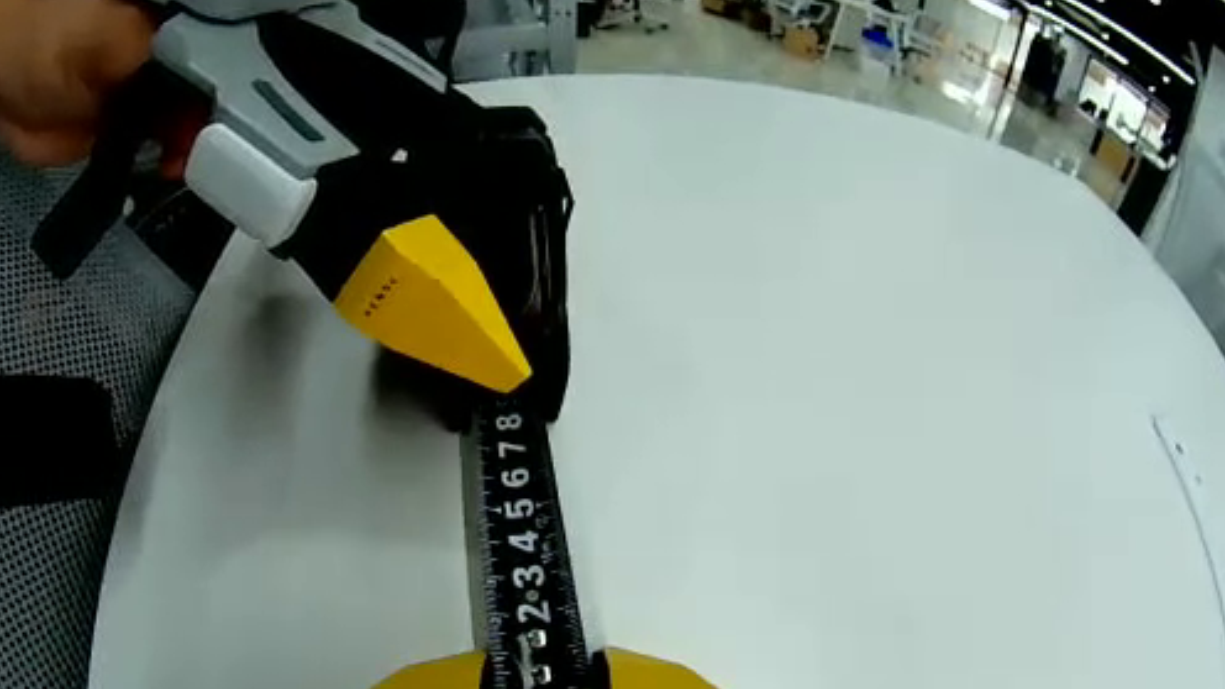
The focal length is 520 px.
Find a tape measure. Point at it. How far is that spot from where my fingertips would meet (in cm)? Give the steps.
Where the fingertips would meet: pixel (561, 630), depth ≈ 12.5 cm
Tape measure: pixel (534, 643), depth ≈ 10.9 cm
Forward = object depth − fingertip depth = 10.9 − 12.5 = -1.6 cm
Right of the fingertips ≈ -0.6 cm
Down from the fingertips ≈ -0.5 cm
Distance = √(forward² + right² + down²) = √((-1.6)² + (-0.6)² + (-0.5)²) = 1.8 cm
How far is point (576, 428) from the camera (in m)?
0.174
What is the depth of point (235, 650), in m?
0.124
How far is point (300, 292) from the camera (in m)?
0.228
